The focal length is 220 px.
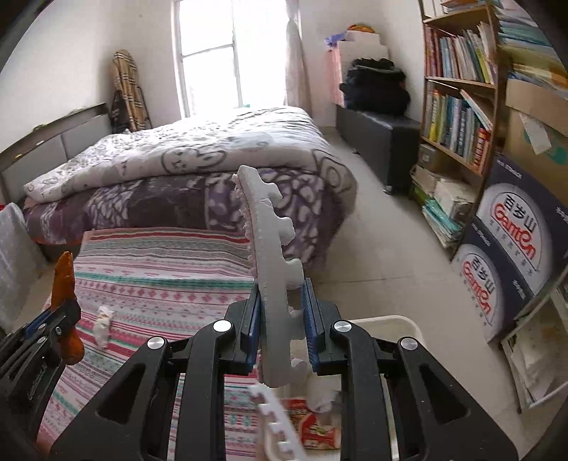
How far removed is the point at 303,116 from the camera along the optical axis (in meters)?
1.091

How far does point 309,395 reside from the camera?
0.358 meters

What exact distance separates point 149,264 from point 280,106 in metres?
1.505

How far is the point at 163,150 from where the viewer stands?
1.856ft

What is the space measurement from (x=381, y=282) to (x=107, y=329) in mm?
751

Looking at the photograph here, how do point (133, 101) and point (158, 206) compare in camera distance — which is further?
point (133, 101)

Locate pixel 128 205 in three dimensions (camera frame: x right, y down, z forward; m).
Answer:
(-0.447, -0.075, 0.510)

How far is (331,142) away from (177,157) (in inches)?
66.71

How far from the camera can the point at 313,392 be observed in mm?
356

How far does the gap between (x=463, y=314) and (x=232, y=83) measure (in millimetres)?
2737

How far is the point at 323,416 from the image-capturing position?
33.2 cm

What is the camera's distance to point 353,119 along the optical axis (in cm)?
147.7

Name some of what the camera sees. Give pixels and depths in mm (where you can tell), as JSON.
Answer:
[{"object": "red wrapper", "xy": [316, 425]}, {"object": "white bin", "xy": [401, 325], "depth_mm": 283}, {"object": "bookshelf", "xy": [457, 106]}, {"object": "grey notched foam strip", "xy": [269, 240], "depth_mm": 115}, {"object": "black bench", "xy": [380, 138], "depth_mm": 1031}]

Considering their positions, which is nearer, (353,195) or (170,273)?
(170,273)

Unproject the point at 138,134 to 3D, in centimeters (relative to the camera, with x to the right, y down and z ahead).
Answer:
(-132.8, -89.3, 152.6)

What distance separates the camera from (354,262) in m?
0.744

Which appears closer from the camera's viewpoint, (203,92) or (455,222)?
(455,222)

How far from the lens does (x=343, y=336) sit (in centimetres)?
7.3
